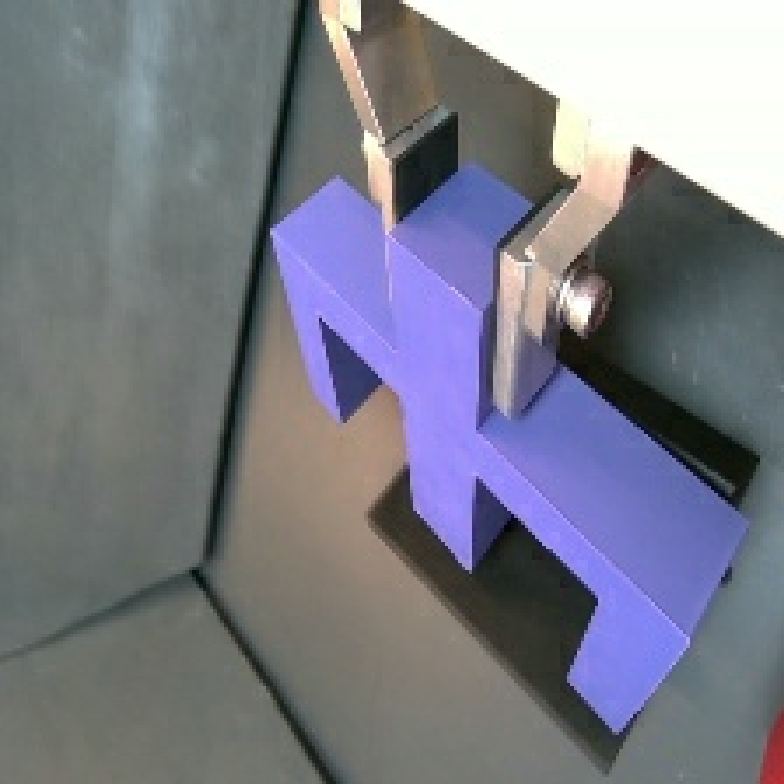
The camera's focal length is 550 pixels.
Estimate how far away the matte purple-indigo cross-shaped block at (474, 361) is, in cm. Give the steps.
Real span ≈ 15.4 cm
Edge pixels: (325, 189), (699, 620)
Apparent span = √((699 − 325)² + (620 − 189)²) = 571 px
Distance from the camera = focal length × real span ÷ apparent span = 550 × 15.4 ÷ 571 = 14.8 cm
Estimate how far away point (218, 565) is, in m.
0.381
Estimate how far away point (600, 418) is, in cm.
14.7
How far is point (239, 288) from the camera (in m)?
0.320
